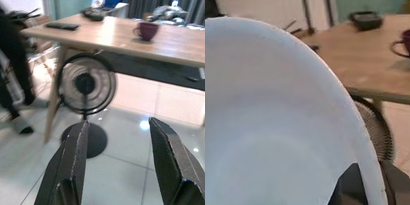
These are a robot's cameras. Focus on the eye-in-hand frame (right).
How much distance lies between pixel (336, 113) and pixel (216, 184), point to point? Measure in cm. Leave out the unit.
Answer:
8.5
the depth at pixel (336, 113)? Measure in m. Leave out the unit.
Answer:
0.084
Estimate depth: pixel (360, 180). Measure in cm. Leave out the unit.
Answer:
7.9
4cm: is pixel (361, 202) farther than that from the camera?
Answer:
yes
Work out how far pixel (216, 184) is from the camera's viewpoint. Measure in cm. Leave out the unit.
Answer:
14.5
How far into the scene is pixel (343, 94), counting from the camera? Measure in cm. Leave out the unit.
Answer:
8.4
